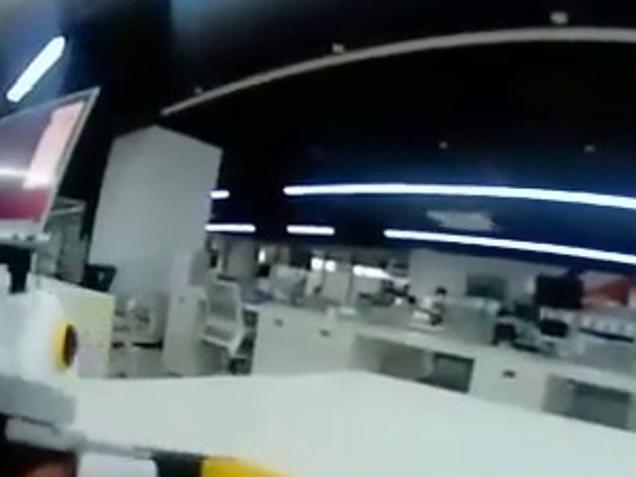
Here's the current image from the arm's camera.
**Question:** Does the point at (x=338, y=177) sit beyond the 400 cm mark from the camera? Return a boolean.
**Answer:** True

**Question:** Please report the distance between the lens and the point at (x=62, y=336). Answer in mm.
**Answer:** 188 mm.

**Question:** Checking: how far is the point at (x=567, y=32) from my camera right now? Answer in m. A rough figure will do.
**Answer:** 2.16 m.

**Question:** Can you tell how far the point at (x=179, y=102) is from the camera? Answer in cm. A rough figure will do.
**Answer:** 429 cm.

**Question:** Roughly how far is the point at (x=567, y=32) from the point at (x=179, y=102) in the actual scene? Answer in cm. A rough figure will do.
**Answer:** 357 cm.

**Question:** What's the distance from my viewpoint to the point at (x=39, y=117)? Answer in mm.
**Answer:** 666 mm.

